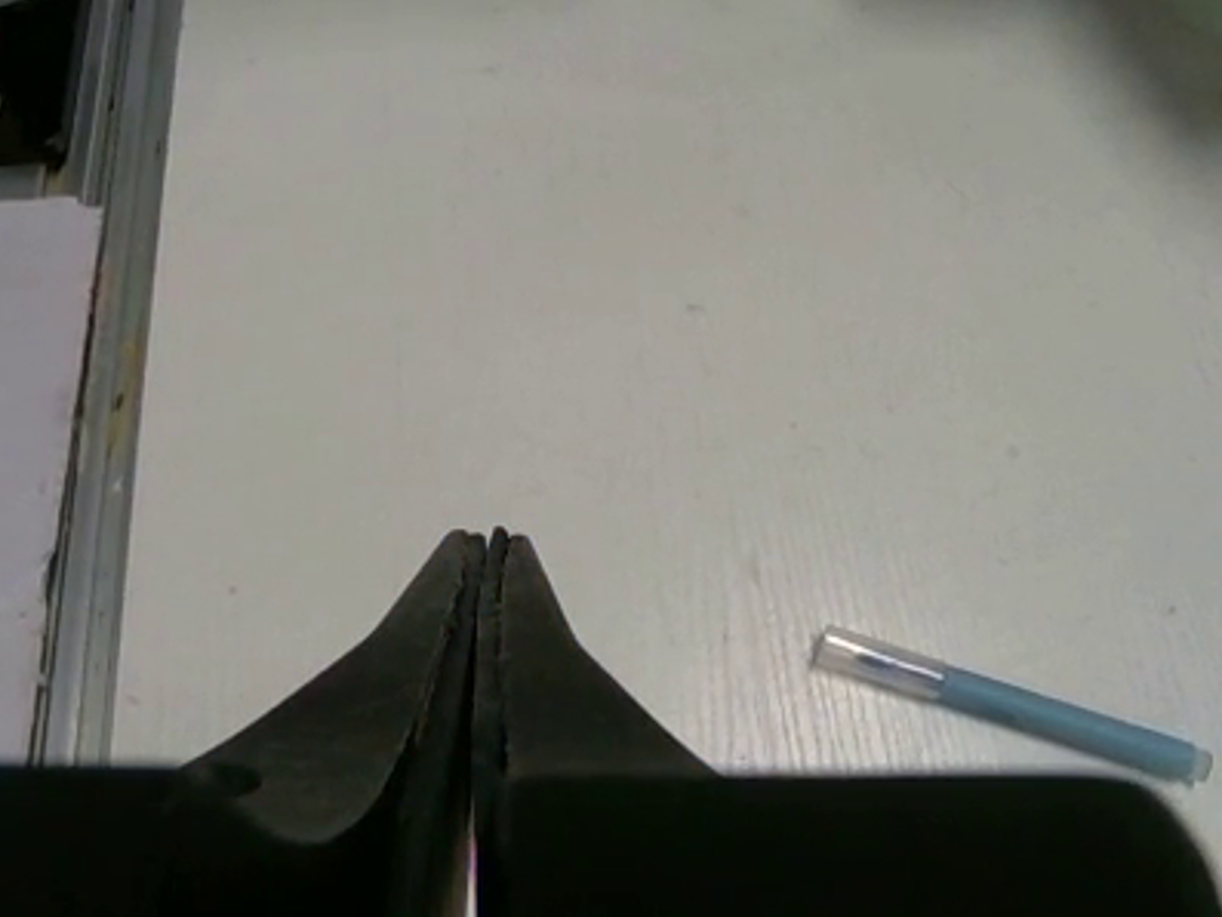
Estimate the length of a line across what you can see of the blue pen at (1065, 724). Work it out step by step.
True size ≈ 12.1 cm
Opposite edges: (816, 644), (1208, 771)
Size in the image = √((1208 - 816)² + (771 - 644)²) = 412 px
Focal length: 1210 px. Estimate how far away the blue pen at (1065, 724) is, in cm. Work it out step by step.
Distance = focal length · true size / size in the image = 1210 · 12.1 / 412 = 35.5 cm
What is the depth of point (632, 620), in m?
0.391
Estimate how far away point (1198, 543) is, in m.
0.397
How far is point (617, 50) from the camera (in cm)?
50.6
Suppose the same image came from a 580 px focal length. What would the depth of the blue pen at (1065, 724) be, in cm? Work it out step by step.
Distance = focal length · true size / size in the image = 580 · 12.1 / 412 = 17.0 cm
